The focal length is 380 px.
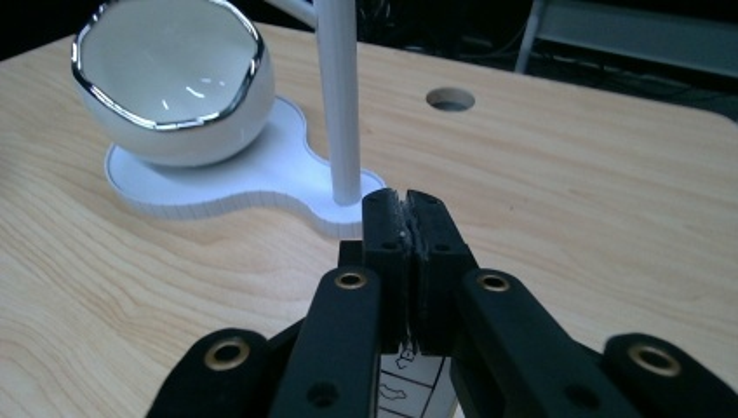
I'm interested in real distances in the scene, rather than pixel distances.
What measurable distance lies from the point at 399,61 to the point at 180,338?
37.1 centimetres

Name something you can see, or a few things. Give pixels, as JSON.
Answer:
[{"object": "small white tag", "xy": [409, 380]}]

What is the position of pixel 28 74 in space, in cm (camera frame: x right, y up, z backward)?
(-41.6, 16.5, -46.1)

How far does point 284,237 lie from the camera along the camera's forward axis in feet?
0.864

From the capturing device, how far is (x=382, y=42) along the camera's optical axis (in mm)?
1782

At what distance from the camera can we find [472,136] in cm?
34.0

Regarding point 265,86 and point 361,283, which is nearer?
point 361,283

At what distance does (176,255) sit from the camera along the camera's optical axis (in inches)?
10.04

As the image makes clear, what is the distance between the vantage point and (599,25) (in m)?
1.309

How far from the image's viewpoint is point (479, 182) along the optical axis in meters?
0.298

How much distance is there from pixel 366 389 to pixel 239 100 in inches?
9.46

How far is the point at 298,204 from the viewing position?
0.273 meters

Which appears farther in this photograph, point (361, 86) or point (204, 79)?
point (361, 86)

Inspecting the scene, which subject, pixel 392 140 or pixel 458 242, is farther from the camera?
pixel 392 140

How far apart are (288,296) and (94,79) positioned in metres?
0.199

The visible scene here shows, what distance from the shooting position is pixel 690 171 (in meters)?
0.301

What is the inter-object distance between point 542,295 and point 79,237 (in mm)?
316

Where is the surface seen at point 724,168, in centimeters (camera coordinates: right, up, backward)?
(28.6, 3.3, -30.2)
